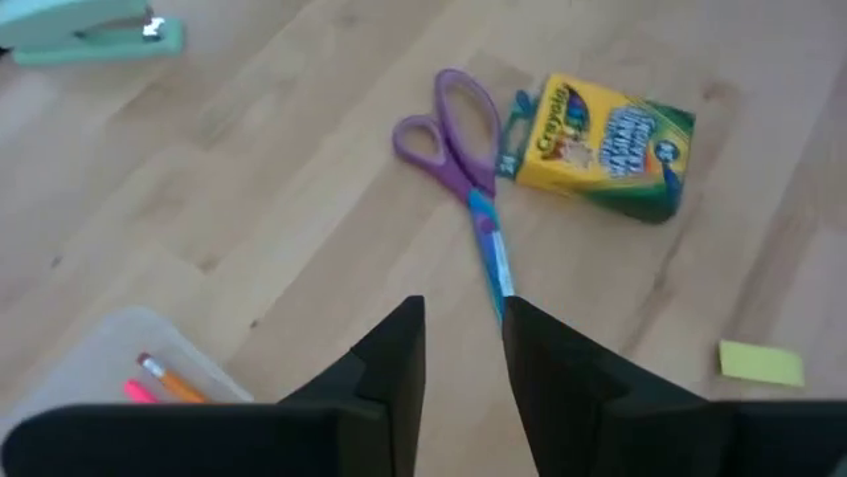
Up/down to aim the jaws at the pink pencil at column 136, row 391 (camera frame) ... down
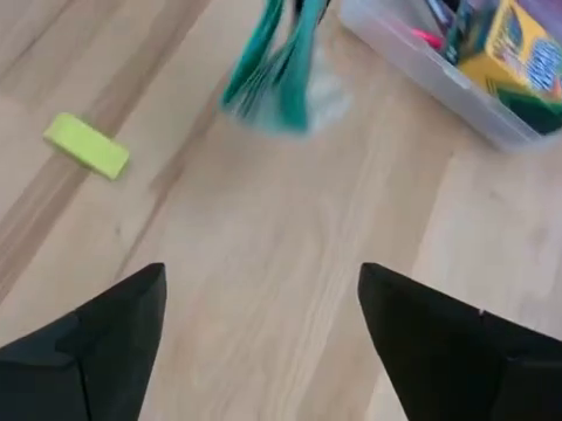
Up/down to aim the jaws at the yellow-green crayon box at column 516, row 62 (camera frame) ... up
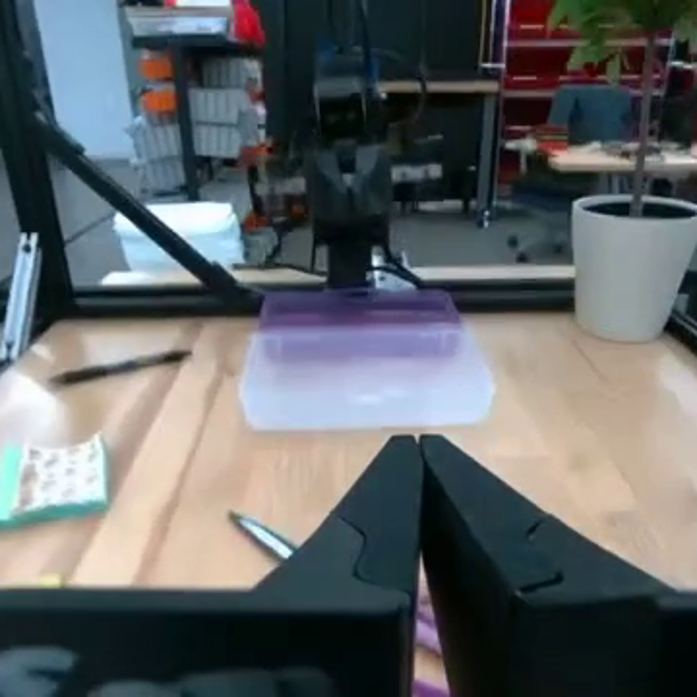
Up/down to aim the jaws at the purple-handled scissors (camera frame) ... down
